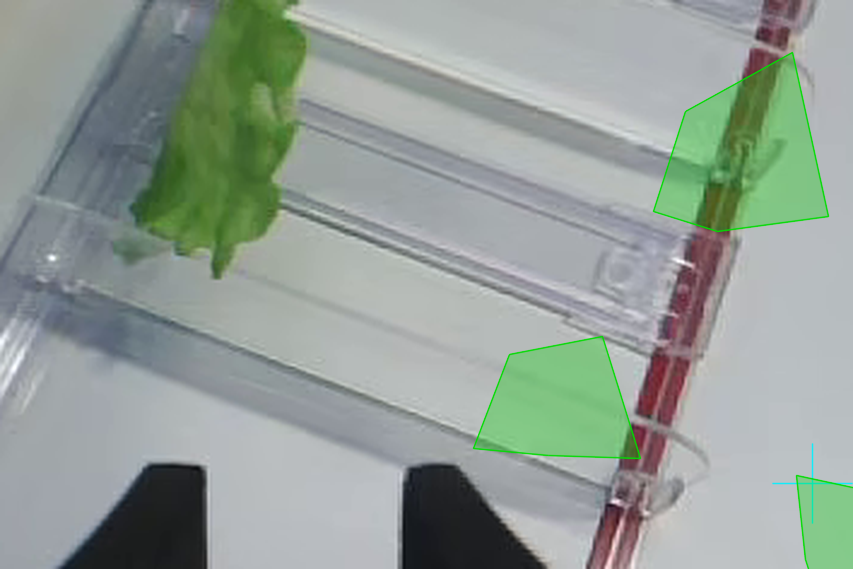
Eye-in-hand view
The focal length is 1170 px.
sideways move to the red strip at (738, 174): 12.8 centimetres to the right
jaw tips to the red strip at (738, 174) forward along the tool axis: 23.1 centimetres
